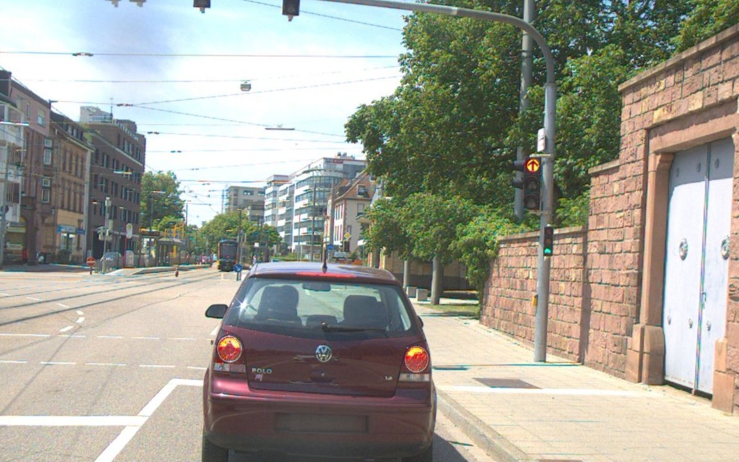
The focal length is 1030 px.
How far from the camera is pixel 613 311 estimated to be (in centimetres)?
1508

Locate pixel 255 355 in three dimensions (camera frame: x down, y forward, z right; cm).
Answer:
(78, 671, -75)

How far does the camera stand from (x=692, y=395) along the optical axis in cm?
1225

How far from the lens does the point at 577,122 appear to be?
23.9 m

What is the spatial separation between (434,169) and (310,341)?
24.9 m

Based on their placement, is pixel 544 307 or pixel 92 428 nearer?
pixel 92 428

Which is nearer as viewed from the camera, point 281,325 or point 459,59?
point 281,325

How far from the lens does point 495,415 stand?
9.95m

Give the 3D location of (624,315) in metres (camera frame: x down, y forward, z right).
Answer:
(1.12, 14.40, 3.51)

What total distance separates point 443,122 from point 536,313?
9374 mm

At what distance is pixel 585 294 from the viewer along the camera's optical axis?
54.7 ft

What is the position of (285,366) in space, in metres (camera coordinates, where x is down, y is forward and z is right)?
(0.84, 6.68, -0.55)

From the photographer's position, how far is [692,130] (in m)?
12.6

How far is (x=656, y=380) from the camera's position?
44.1ft

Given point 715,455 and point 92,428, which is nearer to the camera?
point 715,455

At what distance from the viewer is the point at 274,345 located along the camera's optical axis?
6739 mm

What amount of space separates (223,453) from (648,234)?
8509mm

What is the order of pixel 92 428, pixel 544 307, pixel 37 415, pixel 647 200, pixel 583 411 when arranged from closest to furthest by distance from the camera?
pixel 92 428
pixel 37 415
pixel 583 411
pixel 647 200
pixel 544 307

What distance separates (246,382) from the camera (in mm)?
6711

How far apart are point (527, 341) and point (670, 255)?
702cm

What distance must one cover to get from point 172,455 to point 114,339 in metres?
10.5

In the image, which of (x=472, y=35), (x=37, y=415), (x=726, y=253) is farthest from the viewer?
(x=472, y=35)

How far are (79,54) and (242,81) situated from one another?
21.7 metres
